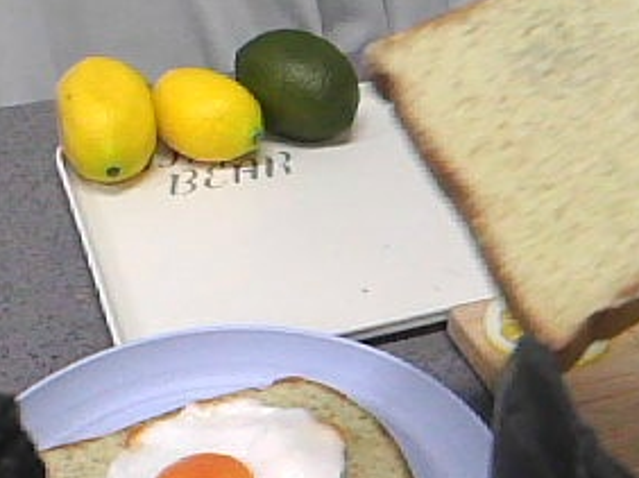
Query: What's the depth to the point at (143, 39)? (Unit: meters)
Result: The point at (143, 39) sits about 0.806 m away.
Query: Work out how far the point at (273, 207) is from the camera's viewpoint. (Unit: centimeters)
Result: Close to 66.0 cm.
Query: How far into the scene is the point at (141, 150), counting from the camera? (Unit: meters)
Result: It's roughly 0.669 m from the lens.
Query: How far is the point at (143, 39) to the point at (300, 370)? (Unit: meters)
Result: It comes to 0.389 m.
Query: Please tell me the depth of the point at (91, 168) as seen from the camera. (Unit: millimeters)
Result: Maybe 663 mm.
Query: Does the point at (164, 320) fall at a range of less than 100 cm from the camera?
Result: yes
